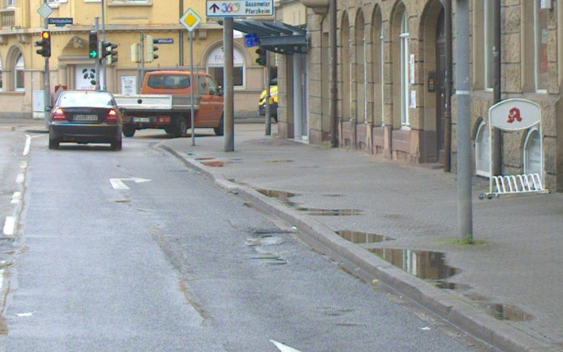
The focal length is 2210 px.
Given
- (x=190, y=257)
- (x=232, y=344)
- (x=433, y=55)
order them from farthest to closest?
(x=433, y=55), (x=190, y=257), (x=232, y=344)

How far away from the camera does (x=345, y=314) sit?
1566 centimetres

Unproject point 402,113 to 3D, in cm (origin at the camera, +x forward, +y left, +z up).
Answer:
(4328, -236, 120)

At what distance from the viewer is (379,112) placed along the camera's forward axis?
45577mm

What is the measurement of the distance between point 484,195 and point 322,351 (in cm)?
1449

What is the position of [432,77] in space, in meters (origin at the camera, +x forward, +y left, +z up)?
(38.19, -2.60, 1.70)

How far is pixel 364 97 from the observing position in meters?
47.8

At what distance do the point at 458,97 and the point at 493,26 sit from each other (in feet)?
16.3

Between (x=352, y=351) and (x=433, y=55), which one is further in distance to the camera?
(x=433, y=55)

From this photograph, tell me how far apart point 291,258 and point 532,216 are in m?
3.84

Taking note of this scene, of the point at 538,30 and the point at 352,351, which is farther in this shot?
the point at 538,30

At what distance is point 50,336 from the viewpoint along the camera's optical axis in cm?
1349

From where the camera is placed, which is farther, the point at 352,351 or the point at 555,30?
the point at 555,30

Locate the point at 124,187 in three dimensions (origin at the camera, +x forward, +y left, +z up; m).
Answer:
(31.20, 2.22, -0.17)

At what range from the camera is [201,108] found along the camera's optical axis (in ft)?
212

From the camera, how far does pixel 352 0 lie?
48103mm

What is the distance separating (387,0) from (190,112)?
20755 mm

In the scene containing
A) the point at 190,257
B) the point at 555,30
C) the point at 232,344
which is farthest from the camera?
the point at 555,30

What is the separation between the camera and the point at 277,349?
1316cm

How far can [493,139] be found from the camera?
3287cm

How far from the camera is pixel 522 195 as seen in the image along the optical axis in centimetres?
2688

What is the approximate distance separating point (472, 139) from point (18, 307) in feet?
65.2

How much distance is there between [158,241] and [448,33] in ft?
56.1
